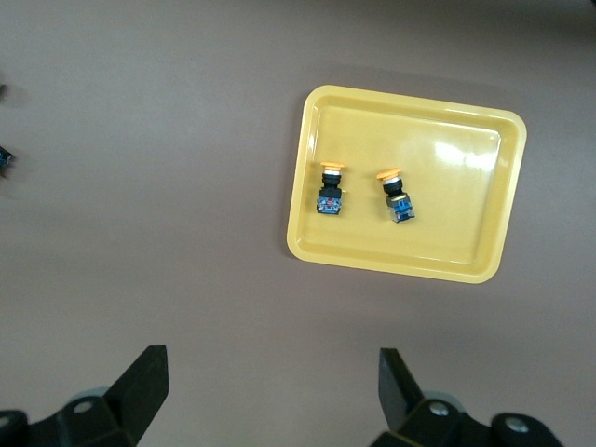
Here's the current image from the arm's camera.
**depth of pixel (x=38, y=120)
Options: 558mm | 180mm | 317mm | 982mm**
558mm

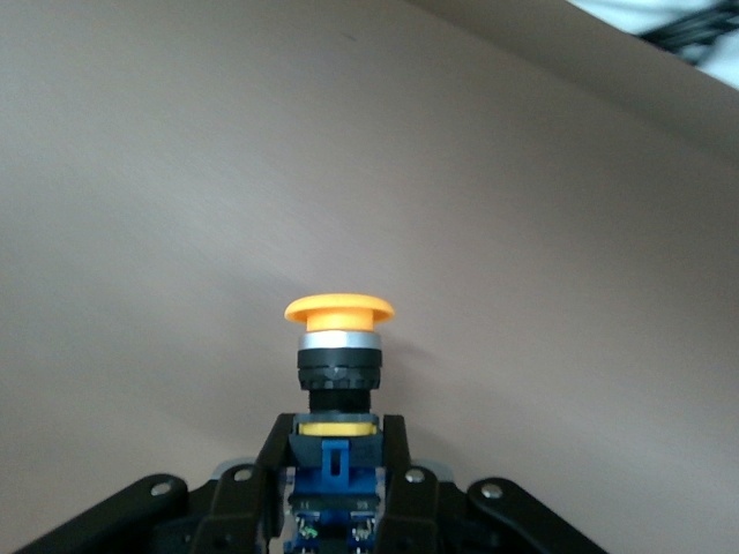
**depth of pixel (x=200, y=322)
Options: 366mm | 217mm | 619mm | 128mm**
217mm

